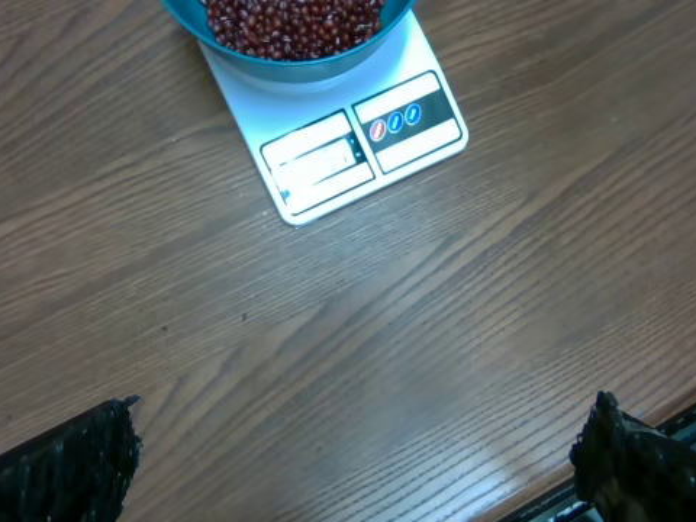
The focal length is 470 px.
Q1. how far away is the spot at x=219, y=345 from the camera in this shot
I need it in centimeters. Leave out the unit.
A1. 34.7

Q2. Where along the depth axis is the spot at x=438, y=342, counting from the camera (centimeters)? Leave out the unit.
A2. 35.1

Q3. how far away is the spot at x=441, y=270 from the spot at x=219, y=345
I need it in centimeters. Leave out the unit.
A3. 17.3

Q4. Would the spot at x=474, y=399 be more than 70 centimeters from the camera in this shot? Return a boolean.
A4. false

